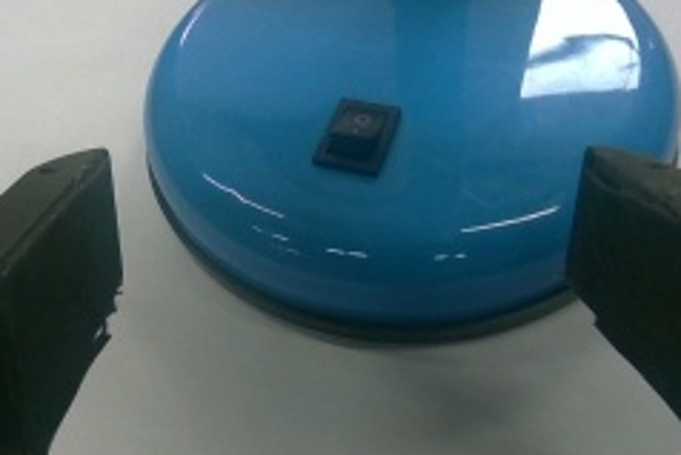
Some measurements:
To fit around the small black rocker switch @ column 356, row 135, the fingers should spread 0.5 inches.
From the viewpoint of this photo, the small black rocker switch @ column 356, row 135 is 5.6 inches away.
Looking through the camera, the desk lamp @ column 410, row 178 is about 5.4 inches away.
